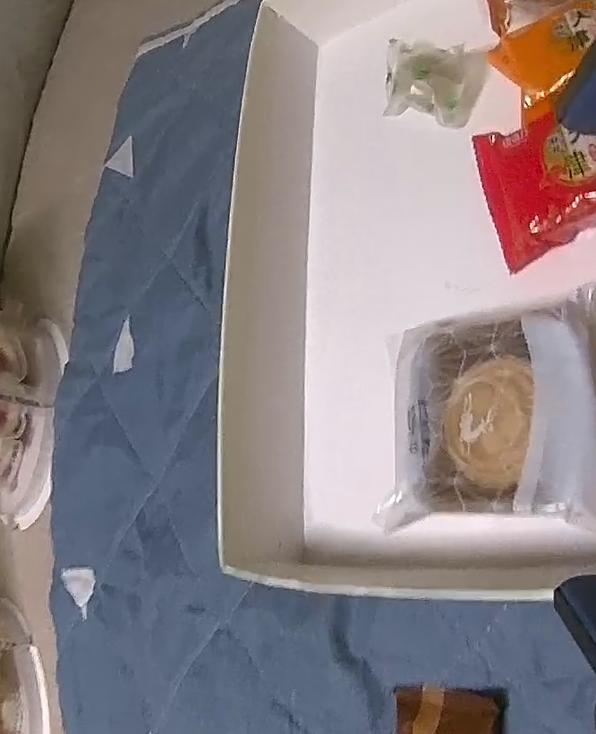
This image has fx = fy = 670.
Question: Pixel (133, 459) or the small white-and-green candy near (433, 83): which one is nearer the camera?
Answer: the small white-and-green candy near (433, 83)

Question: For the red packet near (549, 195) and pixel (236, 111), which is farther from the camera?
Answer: pixel (236, 111)

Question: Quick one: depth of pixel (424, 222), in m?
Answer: 0.303 metres

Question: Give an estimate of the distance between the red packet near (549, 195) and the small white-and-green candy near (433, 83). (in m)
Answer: 0.104 metres

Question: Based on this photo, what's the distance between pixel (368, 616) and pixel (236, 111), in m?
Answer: 0.332 metres

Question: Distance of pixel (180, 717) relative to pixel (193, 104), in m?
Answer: 0.417 metres

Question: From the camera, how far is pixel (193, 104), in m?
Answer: 0.472 metres

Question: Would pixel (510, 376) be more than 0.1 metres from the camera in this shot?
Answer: yes

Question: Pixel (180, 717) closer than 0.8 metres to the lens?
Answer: yes

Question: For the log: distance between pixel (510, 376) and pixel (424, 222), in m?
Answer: 0.107 metres

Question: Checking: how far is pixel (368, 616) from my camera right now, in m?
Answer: 0.281 metres

